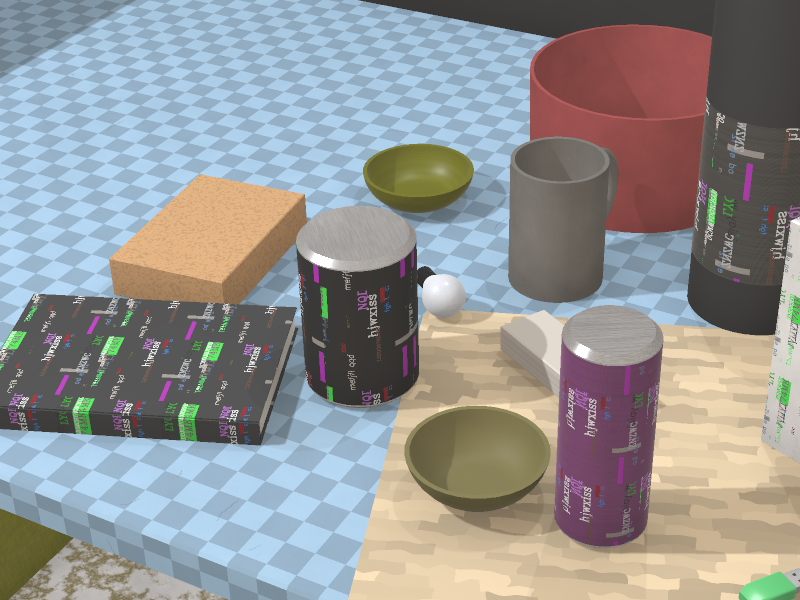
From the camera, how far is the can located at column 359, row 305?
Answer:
About 91.8 centimeters.
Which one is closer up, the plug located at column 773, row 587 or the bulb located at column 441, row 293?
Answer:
The plug.
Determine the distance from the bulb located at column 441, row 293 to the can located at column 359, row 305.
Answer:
About 12.3 centimeters.
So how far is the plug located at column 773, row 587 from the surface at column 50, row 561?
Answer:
About 137.8 centimeters.
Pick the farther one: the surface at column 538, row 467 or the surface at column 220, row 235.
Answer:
The surface at column 220, row 235.
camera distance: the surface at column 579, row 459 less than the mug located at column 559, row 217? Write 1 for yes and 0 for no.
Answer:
1
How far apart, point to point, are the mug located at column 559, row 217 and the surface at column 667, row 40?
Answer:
About 27.2 centimeters.
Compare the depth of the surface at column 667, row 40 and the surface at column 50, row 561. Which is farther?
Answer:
The surface at column 50, row 561.
